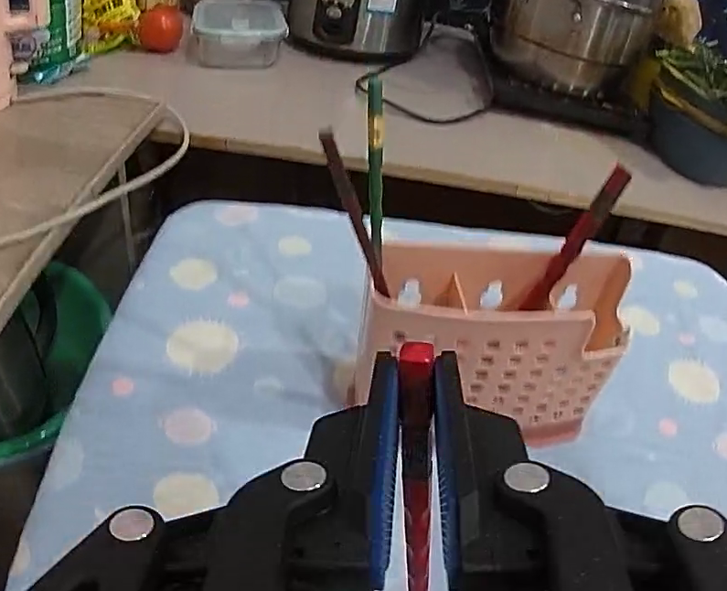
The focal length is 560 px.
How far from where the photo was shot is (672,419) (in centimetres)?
44.3

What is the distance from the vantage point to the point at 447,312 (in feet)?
1.032

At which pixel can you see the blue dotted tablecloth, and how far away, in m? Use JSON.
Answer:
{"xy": [232, 340], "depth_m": 0.469}

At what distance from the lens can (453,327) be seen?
323mm

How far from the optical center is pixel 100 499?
34.1 centimetres

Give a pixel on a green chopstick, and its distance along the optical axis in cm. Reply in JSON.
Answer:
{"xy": [376, 158], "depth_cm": 32.4}

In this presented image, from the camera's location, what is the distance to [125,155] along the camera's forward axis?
552 mm

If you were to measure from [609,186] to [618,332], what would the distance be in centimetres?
10.7

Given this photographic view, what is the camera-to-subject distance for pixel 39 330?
25.95 inches

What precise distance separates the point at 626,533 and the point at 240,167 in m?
0.744

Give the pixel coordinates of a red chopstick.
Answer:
(417, 588)

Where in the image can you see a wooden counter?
[324,121]

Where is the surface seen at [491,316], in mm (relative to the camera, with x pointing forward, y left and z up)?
(315, -72, -13)

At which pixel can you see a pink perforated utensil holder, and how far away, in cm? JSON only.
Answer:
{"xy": [497, 358], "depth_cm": 34.2}

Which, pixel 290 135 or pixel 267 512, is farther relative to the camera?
pixel 290 135

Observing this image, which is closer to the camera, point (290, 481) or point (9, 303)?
point (290, 481)

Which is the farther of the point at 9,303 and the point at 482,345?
the point at 9,303

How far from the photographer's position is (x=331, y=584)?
0.069m

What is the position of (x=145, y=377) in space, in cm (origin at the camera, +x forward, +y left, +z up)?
(42.7, 17.5, -6.9)

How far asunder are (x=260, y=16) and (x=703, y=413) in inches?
32.52

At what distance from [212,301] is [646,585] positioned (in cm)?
47.2

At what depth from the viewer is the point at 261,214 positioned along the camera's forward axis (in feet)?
2.005
